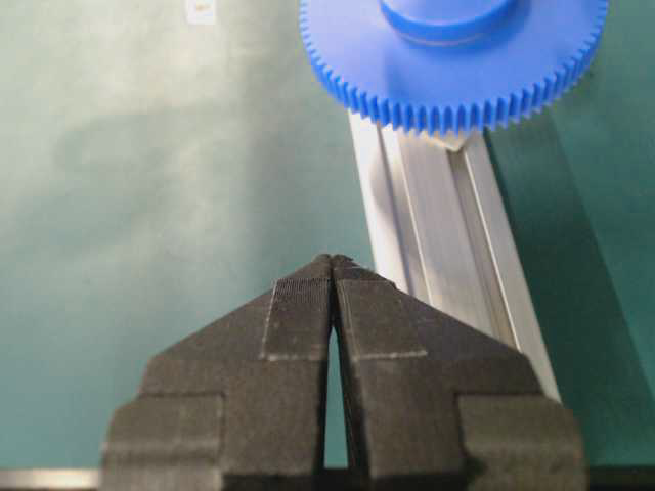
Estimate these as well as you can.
> Find the depth of point [79, 278].
0.322 metres
> Need depth of point [597, 127] from the camera.
0.333 metres
> Let me know the depth of point [643, 208].
0.308 metres
> Not the pixel distance, the real one: how far is point [508, 195] from point [263, 176]?
0.121 metres
